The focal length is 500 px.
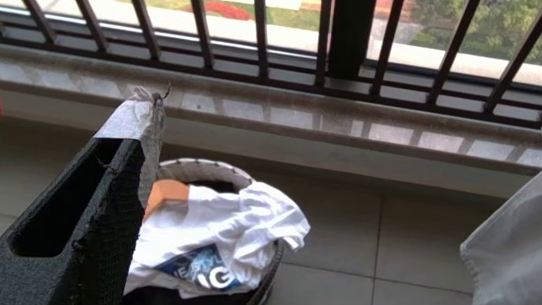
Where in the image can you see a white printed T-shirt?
(216, 222)

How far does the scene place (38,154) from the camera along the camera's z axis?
123.8cm

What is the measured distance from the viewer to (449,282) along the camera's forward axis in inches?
41.18

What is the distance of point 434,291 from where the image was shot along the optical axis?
104.0cm

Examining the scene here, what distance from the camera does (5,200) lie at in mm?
1193
